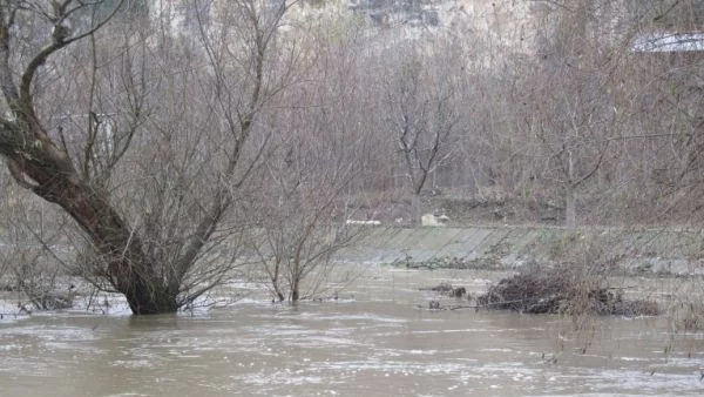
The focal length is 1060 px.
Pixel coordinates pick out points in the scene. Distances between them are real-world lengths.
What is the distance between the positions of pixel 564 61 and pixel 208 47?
27.8ft

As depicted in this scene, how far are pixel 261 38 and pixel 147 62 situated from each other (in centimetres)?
194

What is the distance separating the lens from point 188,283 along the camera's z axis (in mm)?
18391

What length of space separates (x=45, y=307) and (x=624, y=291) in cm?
1039

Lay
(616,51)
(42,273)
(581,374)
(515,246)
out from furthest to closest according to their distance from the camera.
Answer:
(515,246)
(42,273)
(581,374)
(616,51)

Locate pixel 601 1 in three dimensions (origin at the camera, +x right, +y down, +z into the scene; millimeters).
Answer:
(2469, -1946, 10477)

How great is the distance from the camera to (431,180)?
174ft

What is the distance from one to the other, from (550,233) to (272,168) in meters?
14.8

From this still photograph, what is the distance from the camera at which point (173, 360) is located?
44.2ft

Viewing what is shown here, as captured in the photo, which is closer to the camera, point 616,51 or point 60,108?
point 616,51

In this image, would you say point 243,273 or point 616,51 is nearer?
point 616,51

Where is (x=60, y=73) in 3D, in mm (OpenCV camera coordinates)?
(-4861, -2083, 17641)

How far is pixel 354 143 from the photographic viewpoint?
2234cm

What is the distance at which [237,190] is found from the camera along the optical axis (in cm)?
1769

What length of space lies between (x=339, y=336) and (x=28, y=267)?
6.02m

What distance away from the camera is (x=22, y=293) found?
750 inches

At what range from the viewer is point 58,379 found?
39.3 feet

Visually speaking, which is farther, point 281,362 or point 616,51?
point 281,362

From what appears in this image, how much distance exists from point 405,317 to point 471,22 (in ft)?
152

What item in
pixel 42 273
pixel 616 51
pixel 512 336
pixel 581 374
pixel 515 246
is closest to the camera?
pixel 616 51

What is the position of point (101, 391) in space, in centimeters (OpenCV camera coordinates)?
(-267, 206, 1128)

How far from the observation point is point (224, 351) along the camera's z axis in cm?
1425

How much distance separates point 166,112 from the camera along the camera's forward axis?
57.0 ft
